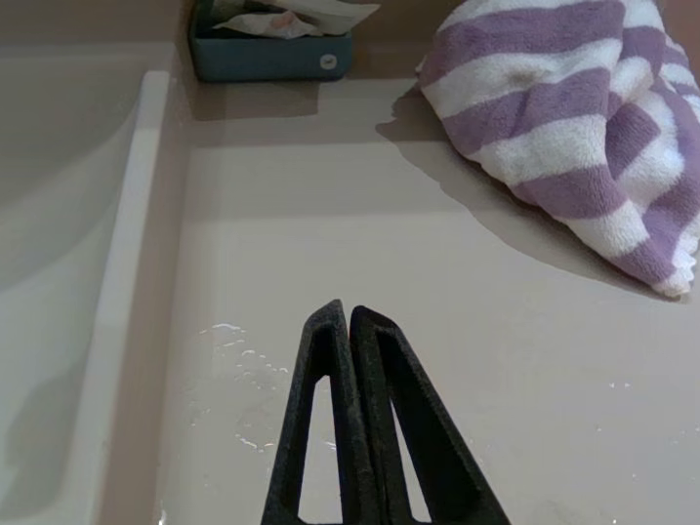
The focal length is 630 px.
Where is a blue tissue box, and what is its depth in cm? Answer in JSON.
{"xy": [237, 57], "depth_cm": 43.1}
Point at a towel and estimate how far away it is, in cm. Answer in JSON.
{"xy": [554, 76], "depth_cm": 33.1}
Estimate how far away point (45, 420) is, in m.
0.312
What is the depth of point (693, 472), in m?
0.268
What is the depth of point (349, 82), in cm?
46.4
